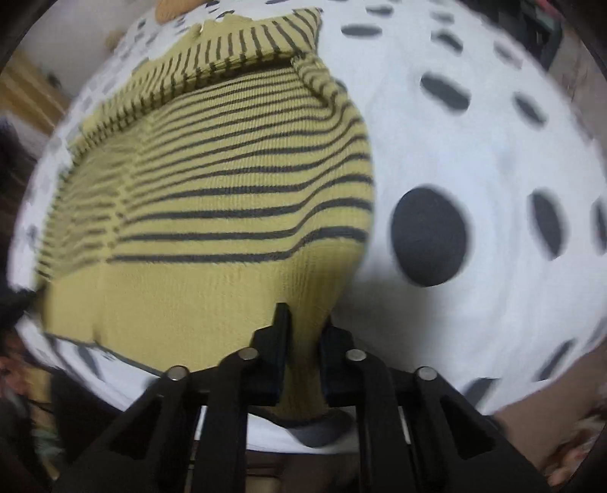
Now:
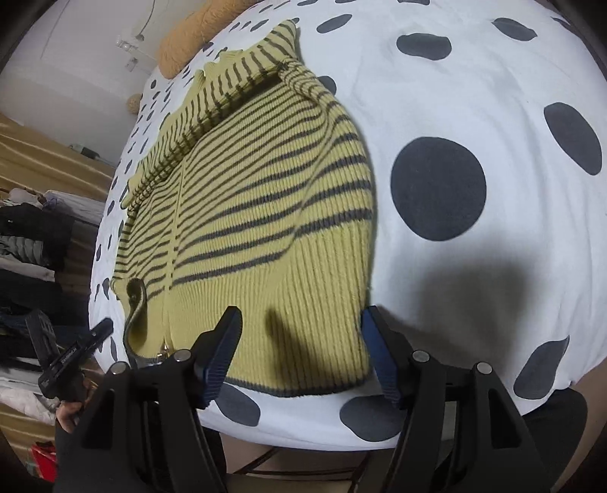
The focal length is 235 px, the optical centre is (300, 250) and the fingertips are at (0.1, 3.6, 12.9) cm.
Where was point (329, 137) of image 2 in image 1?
[342, 148]
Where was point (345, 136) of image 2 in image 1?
[364, 154]
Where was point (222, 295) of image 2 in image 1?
[178, 287]
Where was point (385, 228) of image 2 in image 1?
[376, 259]
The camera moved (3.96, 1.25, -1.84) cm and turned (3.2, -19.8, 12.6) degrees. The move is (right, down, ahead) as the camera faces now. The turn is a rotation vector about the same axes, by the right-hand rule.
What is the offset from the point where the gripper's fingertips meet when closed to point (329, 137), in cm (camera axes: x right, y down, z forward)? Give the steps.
Match in image 1: (342, 148)
Lens distortion: small
With the camera's turn undone = (342, 148) rotated by (-3.2, 19.8, -12.6) degrees = (407, 136)
Shift in x = 407 - 329 = 78 px
Pixels from centre = 407 - 300 = 107 px
Depth = (focal length · move right - pixels from centre · move ahead) / shift = (235 · 3.96 - 107 · (-1.84)) / 78 = (930.6 - (-196.88)) / 78 = 1127.48 / 78 = 14.5 cm
Right of the camera ≈ 2.0 cm
Down from the camera ≈ -7.7 cm
Offset = (right, down, depth) - fingertips = (2.0, -7.7, 14.5) - (0.1, 3.6, 12.9) = (1.9, -11.3, 1.6) cm
Would closing now pinch that exact spot? no
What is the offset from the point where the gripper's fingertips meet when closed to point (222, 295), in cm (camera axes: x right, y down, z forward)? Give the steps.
Match in image 1: (178, 287)
Lens distortion: too large to triangulate
Estimated depth ≈ 18.7 cm
Right of the camera ≈ -6.6 cm
Down from the camera ≈ 3.8 cm
Offset = (right, down, depth) - fingertips = (-6.6, 3.8, 18.7) - (0.1, 3.6, 12.9) = (-6.7, 0.2, 5.8) cm
Would closing now pinch that exact spot? no
